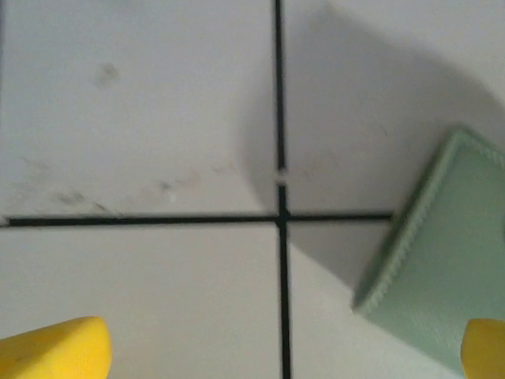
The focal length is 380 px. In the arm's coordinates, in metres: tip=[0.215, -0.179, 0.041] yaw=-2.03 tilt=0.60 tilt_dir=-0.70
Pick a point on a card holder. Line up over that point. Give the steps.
Card holder: at (476, 255)
Going straight down, the gripper lands at: (267, 311)
Gap right in the image ≈ 0.069 m
Gap up in the image ≈ 0.019 m
Image right, in the arm's axes = (cos(yaw), sin(yaw)) = (cos(-2.03), sin(-2.03)) = (-0.443, -0.896)
Image up, in the arm's axes = (-sin(yaw), cos(yaw)) = (0.896, -0.443)
Move = gap right * image right + gap up * image up = 0.069 * (-0.443, -0.896) + 0.019 * (0.896, -0.443) = (-0.014, -0.070) m
Target = tip + move = (0.215, -0.179) + (-0.014, -0.070) = (0.201, -0.249) m
Distance to move = sqrt((-0.014)^2 + (-0.070)^2) = 0.071 m
Lined up already (within 0.02 m)? 0.071 >= 0.02, so no
